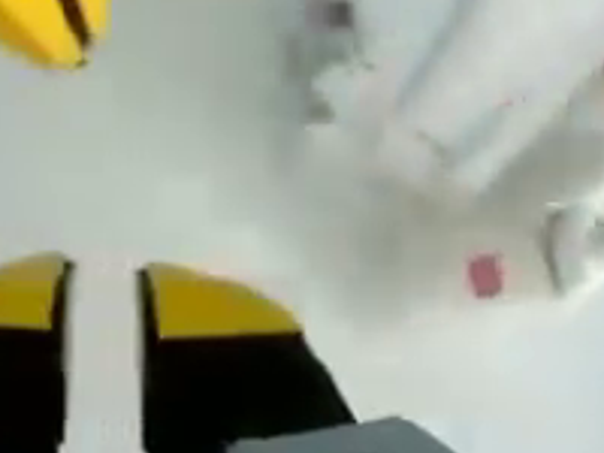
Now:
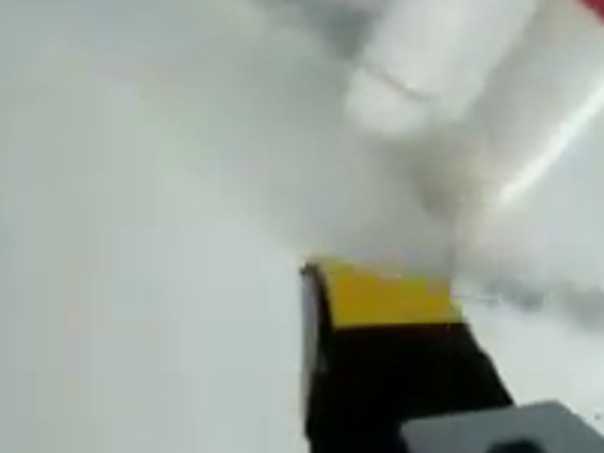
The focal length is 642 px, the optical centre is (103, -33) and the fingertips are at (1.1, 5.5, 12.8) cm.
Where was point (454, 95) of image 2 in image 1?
[484, 167]
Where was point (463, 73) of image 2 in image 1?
[496, 148]
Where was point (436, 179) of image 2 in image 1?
[456, 250]
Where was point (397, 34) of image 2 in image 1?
[437, 100]
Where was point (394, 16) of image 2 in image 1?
[436, 81]
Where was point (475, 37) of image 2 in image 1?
[513, 115]
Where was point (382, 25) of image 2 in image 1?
[423, 88]
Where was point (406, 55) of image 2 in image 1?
[443, 122]
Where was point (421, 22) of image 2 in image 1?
[463, 92]
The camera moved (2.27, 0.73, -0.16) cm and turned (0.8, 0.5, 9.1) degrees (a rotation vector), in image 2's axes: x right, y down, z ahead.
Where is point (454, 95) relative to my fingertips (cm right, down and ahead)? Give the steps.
In image 1: (484, 167)
Lens distortion: too large to triangulate
Depth ≈ 22.5 cm
Right of the camera ≈ 14.0 cm
Down from the camera ≈ 5.1 cm
From the fingertips = (right, down, depth) − fingertips = (14.0, 5.1, 22.5) − (1.1, 5.5, 12.8) = (12.9, -0.4, 9.7) cm
Is that point where the fingertips would close? no
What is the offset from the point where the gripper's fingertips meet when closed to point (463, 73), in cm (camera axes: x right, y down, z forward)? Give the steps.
In image 1: (496, 148)
Lens distortion: too large to triangulate
Depth ≈ 21.5 cm
Right of the camera ≈ 13.7 cm
Down from the camera ≈ 4.1 cm
From the fingertips = (right, down, depth) − fingertips = (13.7, 4.1, 21.5) − (1.1, 5.5, 12.8) = (12.6, -1.4, 8.7) cm
Is that point where the fingertips would close? no
